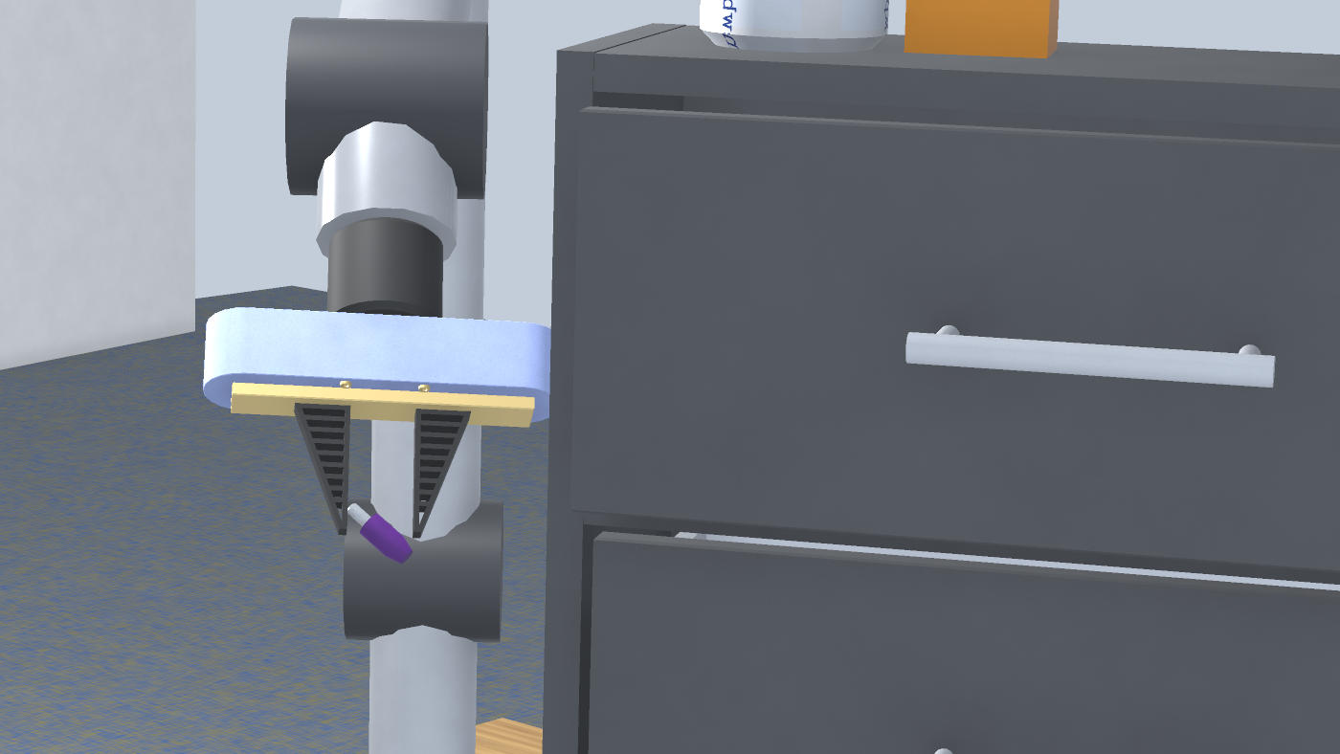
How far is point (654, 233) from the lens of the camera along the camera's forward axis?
120.3 cm

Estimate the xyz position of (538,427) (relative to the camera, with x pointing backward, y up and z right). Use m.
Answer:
(-6.287, -0.096, -0.252)

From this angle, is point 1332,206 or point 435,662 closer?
point 1332,206

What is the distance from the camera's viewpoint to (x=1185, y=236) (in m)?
1.158

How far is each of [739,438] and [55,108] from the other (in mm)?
5740

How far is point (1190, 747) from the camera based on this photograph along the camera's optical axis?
1226 mm

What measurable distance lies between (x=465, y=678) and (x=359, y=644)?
2.845m

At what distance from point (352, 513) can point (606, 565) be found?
17.9 cm

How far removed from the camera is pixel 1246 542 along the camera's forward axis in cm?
117.2

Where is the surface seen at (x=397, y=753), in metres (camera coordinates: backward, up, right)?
(-1.876, -0.215, -0.156)

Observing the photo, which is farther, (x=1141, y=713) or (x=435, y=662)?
(x=435, y=662)

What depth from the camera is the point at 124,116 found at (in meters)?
6.958

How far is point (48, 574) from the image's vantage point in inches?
198.82

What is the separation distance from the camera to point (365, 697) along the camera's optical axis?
4.433 m

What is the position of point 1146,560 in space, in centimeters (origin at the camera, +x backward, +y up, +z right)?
(-123.0, -6.9, 17.8)

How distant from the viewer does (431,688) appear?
1868 millimetres

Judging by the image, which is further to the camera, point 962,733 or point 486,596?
point 486,596

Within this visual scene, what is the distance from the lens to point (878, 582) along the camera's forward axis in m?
1.243

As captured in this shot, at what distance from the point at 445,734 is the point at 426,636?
5.9 centimetres

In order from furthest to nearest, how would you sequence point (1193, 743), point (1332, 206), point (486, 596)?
point (486, 596), point (1193, 743), point (1332, 206)

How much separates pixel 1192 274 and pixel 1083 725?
0.185 m

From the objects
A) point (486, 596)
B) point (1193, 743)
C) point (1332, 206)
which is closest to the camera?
point (1332, 206)

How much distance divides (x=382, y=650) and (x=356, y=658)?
277.4cm
